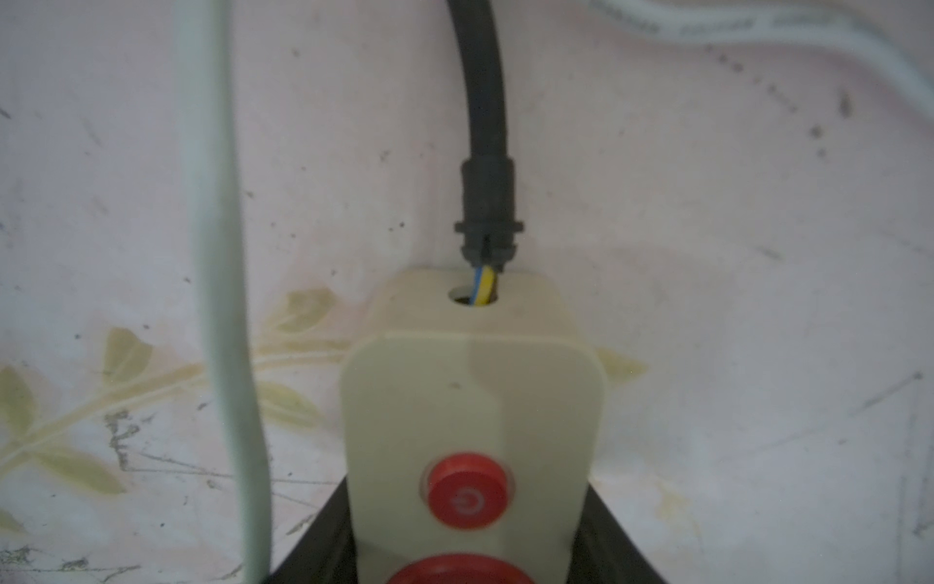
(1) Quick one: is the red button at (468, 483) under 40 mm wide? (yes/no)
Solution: Yes
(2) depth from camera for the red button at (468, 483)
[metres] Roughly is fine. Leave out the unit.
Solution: 0.06
